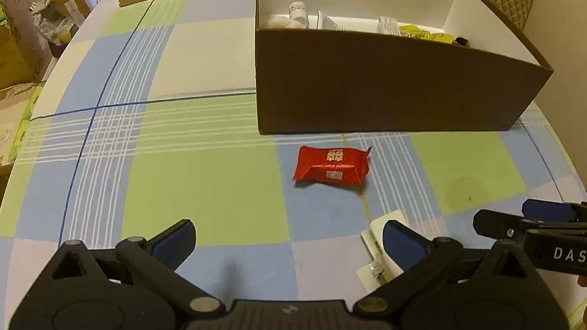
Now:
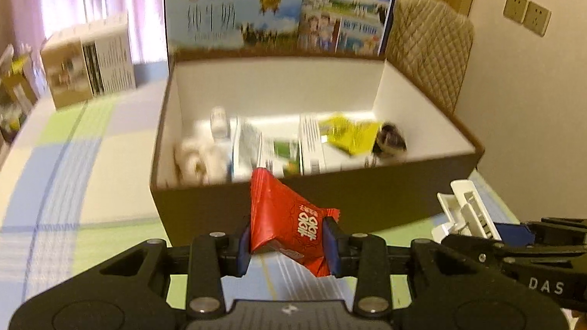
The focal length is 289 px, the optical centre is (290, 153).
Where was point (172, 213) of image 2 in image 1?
[270, 64]
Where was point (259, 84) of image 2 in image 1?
out of view
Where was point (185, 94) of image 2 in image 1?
out of view
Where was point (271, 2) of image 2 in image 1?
out of view
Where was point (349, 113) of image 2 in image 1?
[422, 27]
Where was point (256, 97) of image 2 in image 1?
out of view
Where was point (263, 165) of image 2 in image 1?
hidden
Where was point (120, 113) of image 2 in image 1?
[192, 6]
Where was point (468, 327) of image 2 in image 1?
on the gripper
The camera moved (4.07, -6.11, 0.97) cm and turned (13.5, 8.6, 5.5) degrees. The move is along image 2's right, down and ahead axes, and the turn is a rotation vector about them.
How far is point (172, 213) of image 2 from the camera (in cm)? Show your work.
Same point in image 1: (270, 64)
Lens distortion: too large to triangulate
Depth: about 21.1 cm
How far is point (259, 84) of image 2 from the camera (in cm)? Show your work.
Same point in image 1: out of view, so can't triangulate
Depth: about 42.7 cm
